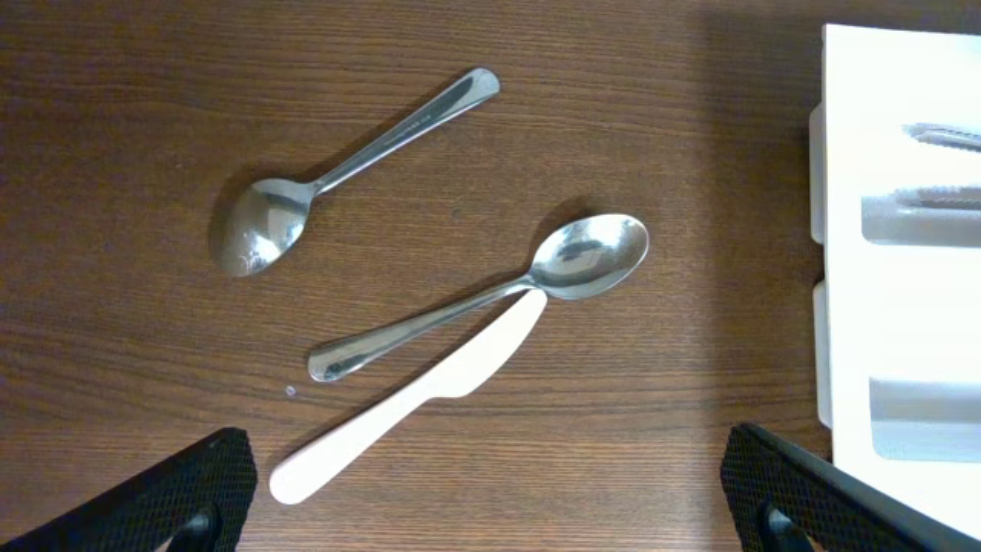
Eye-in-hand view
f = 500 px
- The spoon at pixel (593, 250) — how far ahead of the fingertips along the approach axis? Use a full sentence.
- Moving straight along its axis, the tool tip reaches the level of the spoon at pixel (593, 250) after 18.6 centimetres.
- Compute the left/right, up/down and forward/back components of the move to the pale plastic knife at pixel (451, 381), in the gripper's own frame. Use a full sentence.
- The hand-frame displacement from the fingertips to the pale plastic knife at pixel (451, 381) is 2.2 centimetres to the left, 9.7 centimetres down and 14.7 centimetres forward.
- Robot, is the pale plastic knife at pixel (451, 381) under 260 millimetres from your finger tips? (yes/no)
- yes
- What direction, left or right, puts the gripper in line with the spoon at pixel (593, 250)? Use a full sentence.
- The spoon at pixel (593, 250) is positioned to the gripper's right.
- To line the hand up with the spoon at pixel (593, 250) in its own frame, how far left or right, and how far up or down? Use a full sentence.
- In the gripper's own frame, pointing the fingers straight at the spoon at pixel (593, 250) calls for a shift of 5.7 centimetres to the right and 3.7 centimetres down.
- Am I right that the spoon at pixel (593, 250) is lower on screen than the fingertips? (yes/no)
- No.
